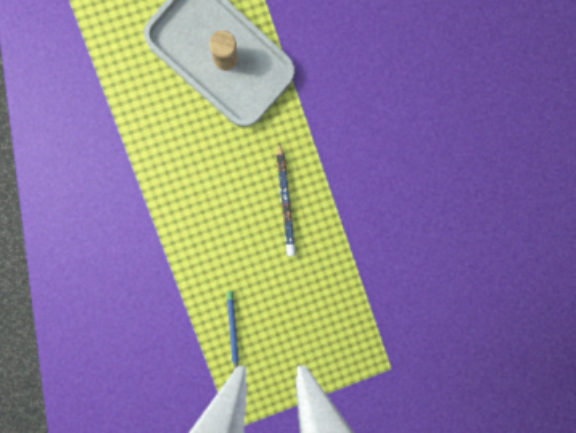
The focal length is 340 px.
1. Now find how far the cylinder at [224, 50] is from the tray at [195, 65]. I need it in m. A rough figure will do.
Roughly 0.05 metres.
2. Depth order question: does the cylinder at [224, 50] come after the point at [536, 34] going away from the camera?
No
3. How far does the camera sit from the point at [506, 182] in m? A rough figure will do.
Around 0.44 metres.
